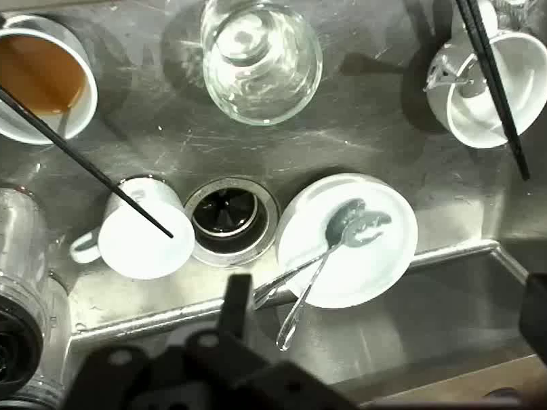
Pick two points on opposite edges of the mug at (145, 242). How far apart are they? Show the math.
Real span ≈ 9.8 cm
Edge pixels: (105, 210), (177, 269)
Span in the image = sqrt((177 - 105)^2 + (269 - 210)^2) = 93 px
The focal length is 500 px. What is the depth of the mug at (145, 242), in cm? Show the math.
Depth = focal length * real span / span in the image = 500 * 9.8 / 93 = 52.7 cm
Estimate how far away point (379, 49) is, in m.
0.540
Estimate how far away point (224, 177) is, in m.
0.587
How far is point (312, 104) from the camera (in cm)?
56.1
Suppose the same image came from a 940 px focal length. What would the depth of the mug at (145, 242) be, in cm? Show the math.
Depth = focal length * real span / span in the image = 940 * 9.8 / 93 = 99.1 cm
